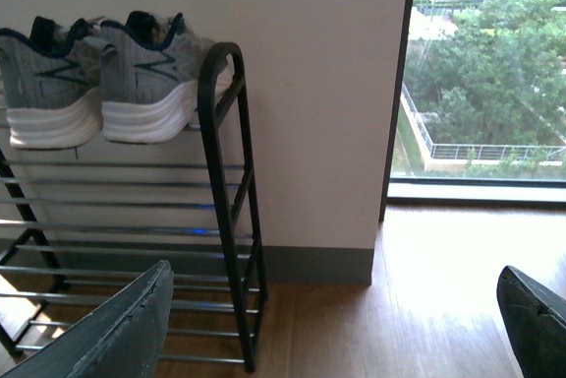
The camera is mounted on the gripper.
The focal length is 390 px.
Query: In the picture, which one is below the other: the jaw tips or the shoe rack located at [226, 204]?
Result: the jaw tips
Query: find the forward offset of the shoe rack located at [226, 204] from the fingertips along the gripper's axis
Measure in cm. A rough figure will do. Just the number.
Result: 31
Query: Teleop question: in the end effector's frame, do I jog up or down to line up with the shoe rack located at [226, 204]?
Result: down
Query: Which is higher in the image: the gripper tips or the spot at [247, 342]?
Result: the gripper tips
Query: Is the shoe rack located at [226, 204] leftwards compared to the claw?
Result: yep
